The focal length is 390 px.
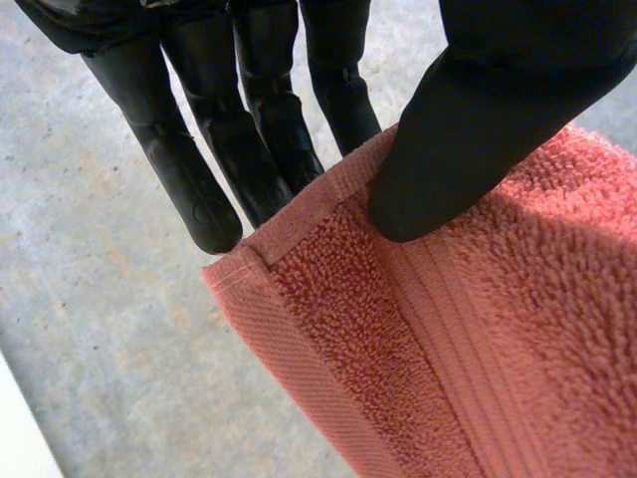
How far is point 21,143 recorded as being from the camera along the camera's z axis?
2.334 ft

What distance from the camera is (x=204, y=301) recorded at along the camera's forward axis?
2.289 ft

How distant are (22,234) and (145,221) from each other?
20.7 centimetres

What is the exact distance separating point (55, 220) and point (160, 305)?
243 mm

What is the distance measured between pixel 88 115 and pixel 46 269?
0.300 meters

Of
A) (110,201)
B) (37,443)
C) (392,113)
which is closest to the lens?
(37,443)

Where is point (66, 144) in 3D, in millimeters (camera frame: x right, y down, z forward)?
(-473, -182, 722)

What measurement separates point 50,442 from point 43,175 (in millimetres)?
455

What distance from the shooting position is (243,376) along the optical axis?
2.229 feet

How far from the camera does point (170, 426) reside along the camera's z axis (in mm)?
647

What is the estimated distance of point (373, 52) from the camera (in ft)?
2.835

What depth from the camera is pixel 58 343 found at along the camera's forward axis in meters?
0.650

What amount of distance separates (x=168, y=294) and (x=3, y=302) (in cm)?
26.7

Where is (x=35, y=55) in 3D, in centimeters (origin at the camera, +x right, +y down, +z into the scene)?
(-55.1, -36.3, 75.2)

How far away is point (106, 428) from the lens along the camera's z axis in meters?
0.633

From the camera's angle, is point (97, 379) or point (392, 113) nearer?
point (97, 379)

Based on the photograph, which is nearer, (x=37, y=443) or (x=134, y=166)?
(x=37, y=443)

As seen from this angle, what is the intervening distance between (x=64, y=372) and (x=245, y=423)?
31.2cm

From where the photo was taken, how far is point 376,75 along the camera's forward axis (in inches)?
33.50

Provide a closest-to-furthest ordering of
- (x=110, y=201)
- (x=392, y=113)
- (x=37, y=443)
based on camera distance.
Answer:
(x=37, y=443) → (x=110, y=201) → (x=392, y=113)

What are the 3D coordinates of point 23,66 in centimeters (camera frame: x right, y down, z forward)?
(-56.8, -33.8, 74.4)

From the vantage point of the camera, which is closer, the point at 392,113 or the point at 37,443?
the point at 37,443

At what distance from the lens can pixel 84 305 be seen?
0.668 metres
